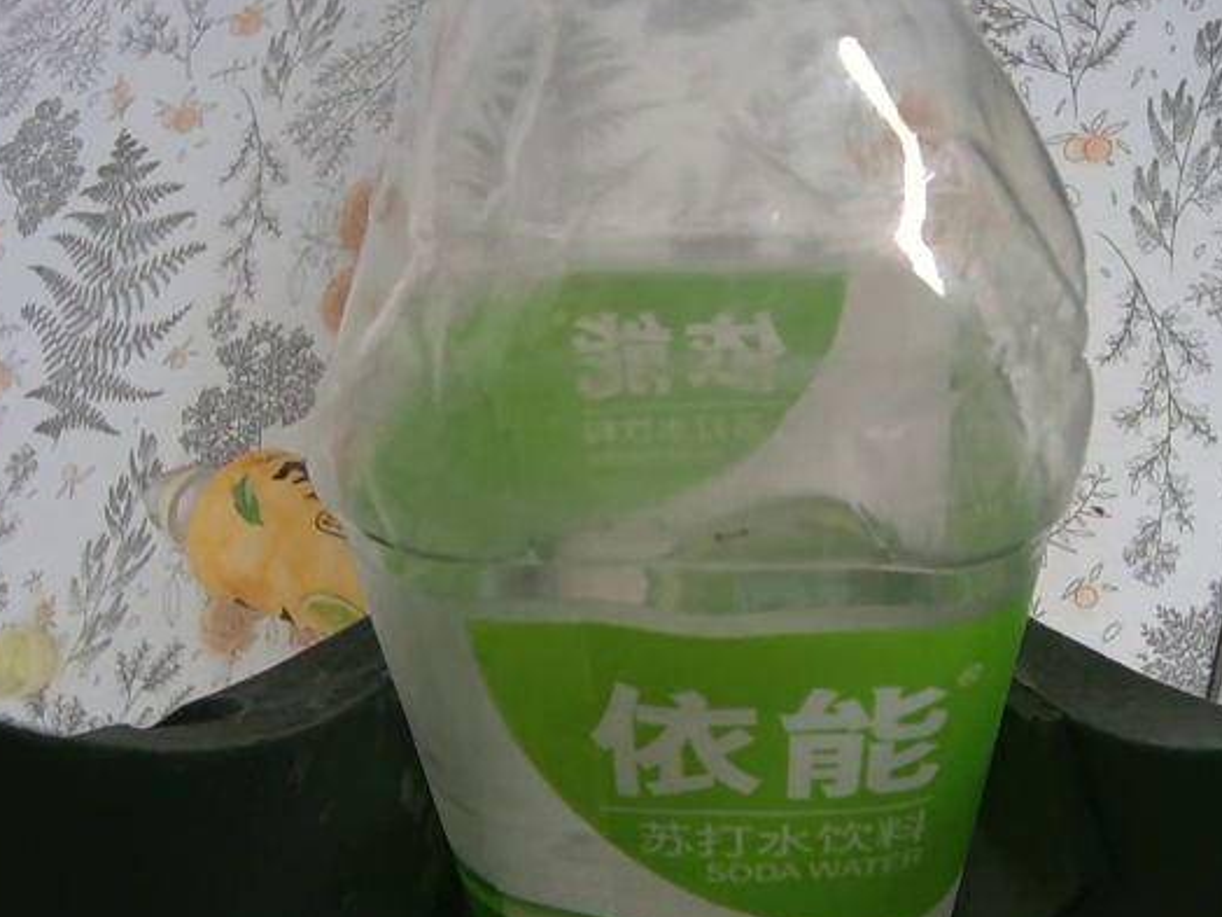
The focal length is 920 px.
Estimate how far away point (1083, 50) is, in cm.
36.1
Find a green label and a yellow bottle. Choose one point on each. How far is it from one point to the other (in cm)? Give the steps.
Green label: pixel (796, 775), depth ≈ 7.1 cm
Yellow bottle: pixel (253, 528), depth ≈ 32.6 cm
Offset across the image ≈ 16.9 cm
Depth offset = 32.6 - 7.1 = 25.5 cm
Total distance = sqrt(offset across the image^2 + depth offset^2) = sqrt(16.9^2 + 25.5^2) = 30.6 cm
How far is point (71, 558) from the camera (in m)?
0.414
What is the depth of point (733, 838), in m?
0.074
